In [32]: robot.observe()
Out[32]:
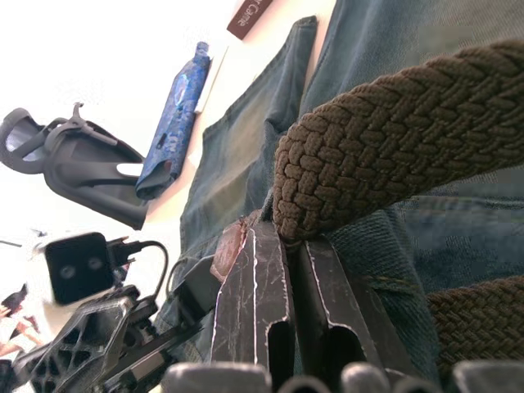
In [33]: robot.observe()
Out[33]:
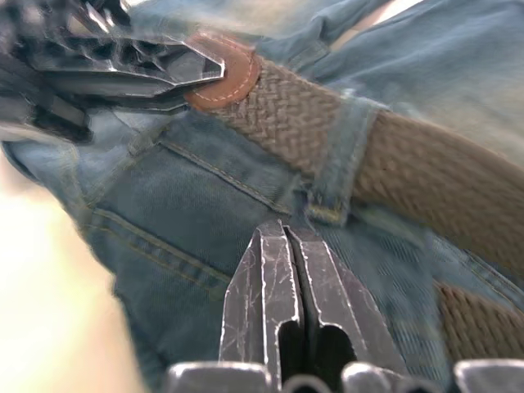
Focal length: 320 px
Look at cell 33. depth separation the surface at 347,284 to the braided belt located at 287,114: 5 centimetres
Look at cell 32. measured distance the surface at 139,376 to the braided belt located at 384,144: 16 centimetres
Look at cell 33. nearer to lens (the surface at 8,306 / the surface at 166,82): The surface at 166,82
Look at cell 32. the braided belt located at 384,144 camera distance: 7 centimetres
